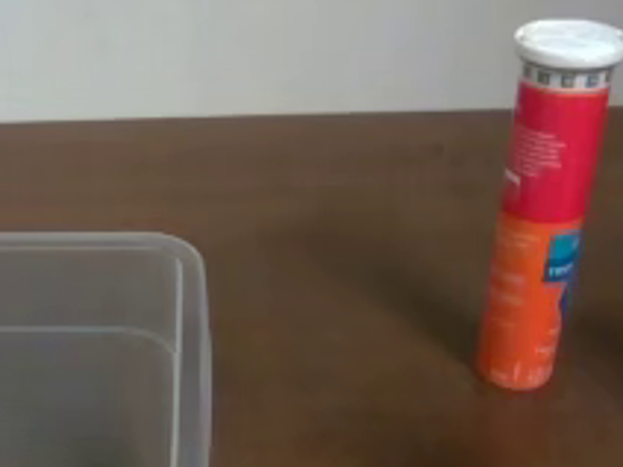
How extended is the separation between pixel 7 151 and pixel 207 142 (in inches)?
5.02

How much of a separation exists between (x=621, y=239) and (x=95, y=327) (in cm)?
30.6

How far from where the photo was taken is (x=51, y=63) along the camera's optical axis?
2.011ft

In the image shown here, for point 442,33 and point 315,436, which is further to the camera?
point 442,33

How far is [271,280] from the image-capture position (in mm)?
464

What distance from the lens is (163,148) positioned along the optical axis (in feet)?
1.943

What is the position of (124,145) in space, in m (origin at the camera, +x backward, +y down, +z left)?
(-0.595, -0.056, 0.117)

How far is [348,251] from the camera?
49.0cm

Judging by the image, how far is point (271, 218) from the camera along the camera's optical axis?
1.700 ft

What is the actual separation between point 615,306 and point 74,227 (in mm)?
257

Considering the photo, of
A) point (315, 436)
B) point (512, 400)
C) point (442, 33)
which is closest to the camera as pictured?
point (315, 436)

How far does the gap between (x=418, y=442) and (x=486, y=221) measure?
181mm

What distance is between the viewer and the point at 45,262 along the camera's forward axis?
0.285 meters

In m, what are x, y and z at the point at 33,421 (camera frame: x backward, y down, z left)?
(-0.316, 0.065, 0.094)

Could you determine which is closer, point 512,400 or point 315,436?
point 315,436

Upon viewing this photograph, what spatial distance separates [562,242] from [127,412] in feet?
0.547

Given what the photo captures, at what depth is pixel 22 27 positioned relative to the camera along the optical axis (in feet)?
1.958

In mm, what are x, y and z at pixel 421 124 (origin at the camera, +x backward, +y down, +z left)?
(-633, -68, -64)

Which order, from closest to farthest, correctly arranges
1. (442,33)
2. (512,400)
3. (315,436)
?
(315,436), (512,400), (442,33)

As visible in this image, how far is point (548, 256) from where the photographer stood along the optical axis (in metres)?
0.374

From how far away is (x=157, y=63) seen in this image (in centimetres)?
62.4

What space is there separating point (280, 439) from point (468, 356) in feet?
0.311
